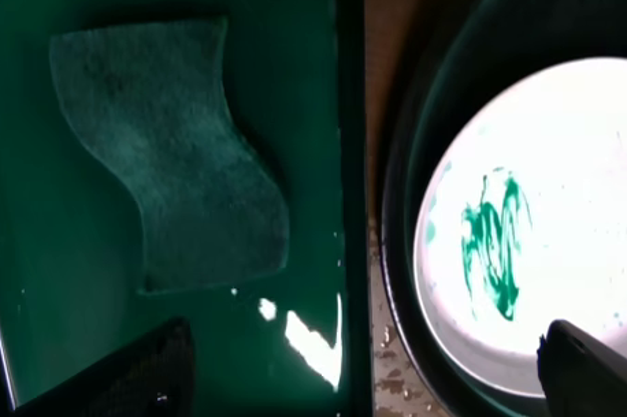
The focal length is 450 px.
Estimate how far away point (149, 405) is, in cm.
7.8
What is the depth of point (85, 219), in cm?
21.2
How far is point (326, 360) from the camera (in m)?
0.248
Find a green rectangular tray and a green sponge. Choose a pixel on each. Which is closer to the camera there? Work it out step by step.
Green rectangular tray: pixel (39, 213), depth: about 20.8 cm
Green sponge: pixel (136, 73), depth: about 17.8 cm
Depths: 17.8 < 20.8
Closer: green sponge
